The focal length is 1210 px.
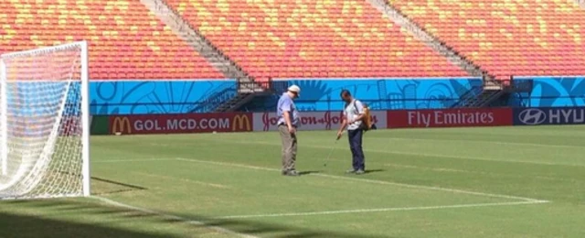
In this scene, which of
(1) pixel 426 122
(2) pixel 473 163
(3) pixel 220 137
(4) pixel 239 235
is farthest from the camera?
(1) pixel 426 122

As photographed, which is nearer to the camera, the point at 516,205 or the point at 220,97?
the point at 516,205

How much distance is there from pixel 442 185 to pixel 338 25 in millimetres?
42151

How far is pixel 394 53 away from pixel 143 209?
145 feet

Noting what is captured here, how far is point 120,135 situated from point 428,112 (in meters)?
14.6

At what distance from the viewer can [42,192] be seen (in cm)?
2041

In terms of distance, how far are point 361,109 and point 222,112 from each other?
2984 centimetres

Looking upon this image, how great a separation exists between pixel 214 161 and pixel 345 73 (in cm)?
2926

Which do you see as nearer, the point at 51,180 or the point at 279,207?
the point at 279,207

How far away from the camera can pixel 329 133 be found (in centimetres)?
4781

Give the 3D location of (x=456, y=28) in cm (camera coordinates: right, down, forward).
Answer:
(872, -479, 6438)

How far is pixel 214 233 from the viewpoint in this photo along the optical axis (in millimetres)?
14133

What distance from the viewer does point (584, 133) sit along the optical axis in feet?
145

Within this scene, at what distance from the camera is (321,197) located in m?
18.8

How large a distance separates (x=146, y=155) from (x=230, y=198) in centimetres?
1407

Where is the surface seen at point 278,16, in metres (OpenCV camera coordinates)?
(-0.73, -5.25, 62.31)

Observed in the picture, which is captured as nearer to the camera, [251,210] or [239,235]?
[239,235]

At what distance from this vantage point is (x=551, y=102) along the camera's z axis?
59.7 m

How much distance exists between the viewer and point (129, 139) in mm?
43781

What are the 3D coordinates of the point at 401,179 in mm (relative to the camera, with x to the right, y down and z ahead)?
(2036, 1133, 22562)

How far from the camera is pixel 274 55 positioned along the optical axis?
58531mm

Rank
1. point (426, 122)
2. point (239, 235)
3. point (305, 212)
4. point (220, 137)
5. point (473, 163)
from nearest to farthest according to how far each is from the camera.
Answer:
1. point (239, 235)
2. point (305, 212)
3. point (473, 163)
4. point (220, 137)
5. point (426, 122)

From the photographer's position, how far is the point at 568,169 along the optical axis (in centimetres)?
2461
